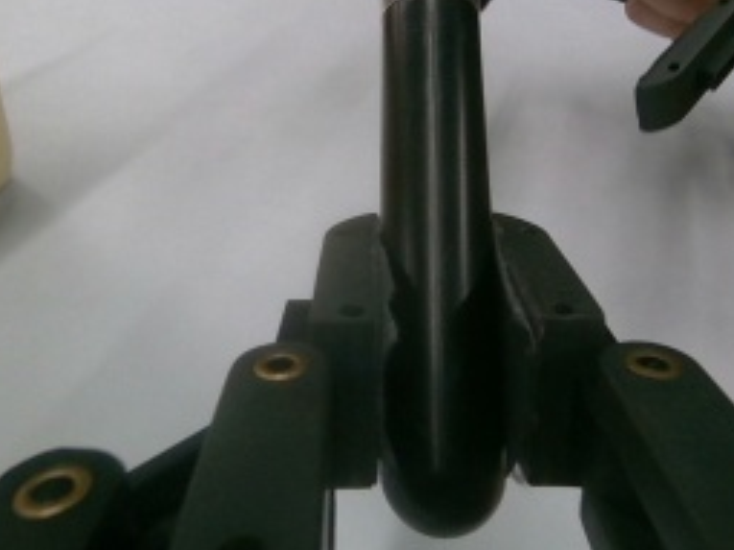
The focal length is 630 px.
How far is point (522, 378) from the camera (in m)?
0.079
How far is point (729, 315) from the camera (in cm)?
26.2
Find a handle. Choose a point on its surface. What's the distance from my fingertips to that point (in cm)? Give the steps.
Where the fingertips would meet: at (425, 268), depth: about 11.4 cm
Handle: at (436, 240), depth: about 9.3 cm
Ahead = object depth - fingertip depth = 9.3 - 11.4 = -2.1 cm
Right of the fingertips: about 0.0 cm
Down from the fingertips: about -0.6 cm
Straight-line distance = sqrt(ahead^2 + right^2 + down^2) = sqrt((-2.1)^2 + 0.0^2 + (-0.6)^2) = 2.2 cm
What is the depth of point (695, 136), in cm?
37.3
